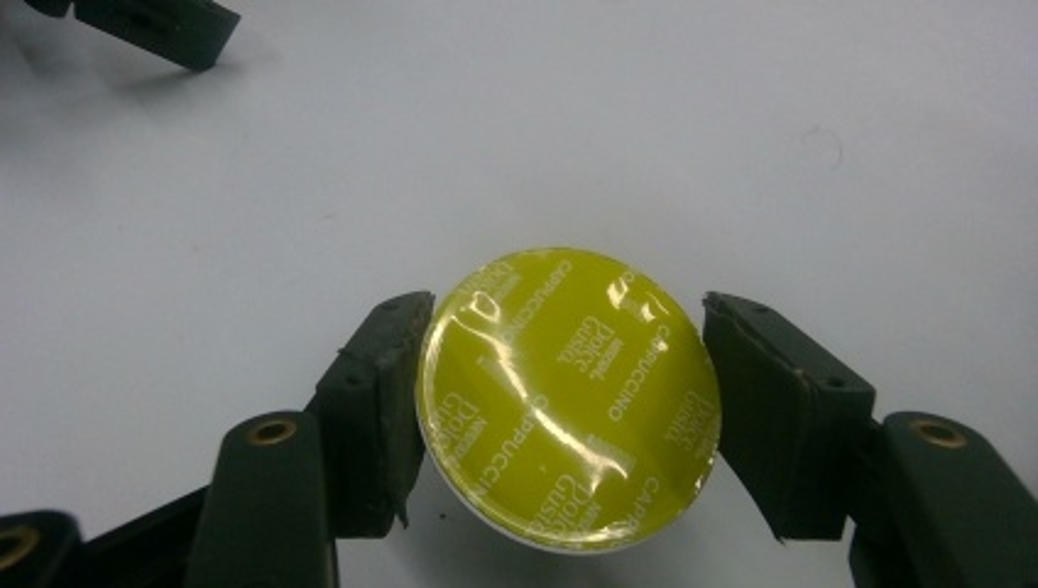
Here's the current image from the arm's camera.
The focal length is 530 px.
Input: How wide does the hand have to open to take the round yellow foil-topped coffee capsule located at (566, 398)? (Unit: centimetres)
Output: 4.9
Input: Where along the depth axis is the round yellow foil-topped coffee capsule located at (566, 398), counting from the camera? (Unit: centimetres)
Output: 8.3
